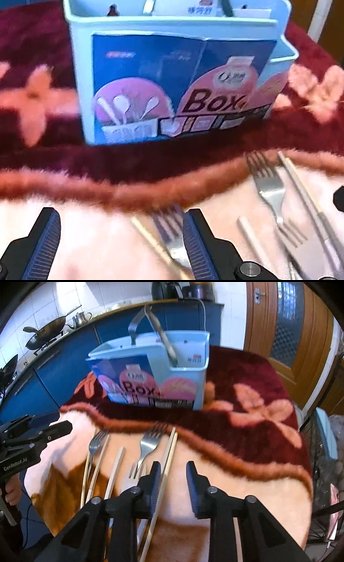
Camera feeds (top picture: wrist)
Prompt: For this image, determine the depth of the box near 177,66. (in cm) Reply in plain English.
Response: The z-distance from the camera to the box near 177,66 is 17.1 centimeters.

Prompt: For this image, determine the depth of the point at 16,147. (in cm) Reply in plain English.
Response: The z-distance from the camera to the point at 16,147 is 22.3 centimeters.

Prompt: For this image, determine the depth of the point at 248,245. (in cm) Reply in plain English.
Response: The z-distance from the camera to the point at 248,245 is 18.6 centimeters.

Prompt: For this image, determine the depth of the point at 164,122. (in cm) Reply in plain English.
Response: The z-distance from the camera to the point at 164,122 is 21.7 centimeters.

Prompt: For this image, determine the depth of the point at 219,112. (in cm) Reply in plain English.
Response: The z-distance from the camera to the point at 219,112 is 22.9 centimeters.

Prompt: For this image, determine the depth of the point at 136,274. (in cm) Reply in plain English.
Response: The z-distance from the camera to the point at 136,274 is 16.2 centimeters.

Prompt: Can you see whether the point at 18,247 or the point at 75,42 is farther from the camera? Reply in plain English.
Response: Between the point at 18,247 and the point at 75,42, the greater distance from the camera belongs to the point at 75,42.

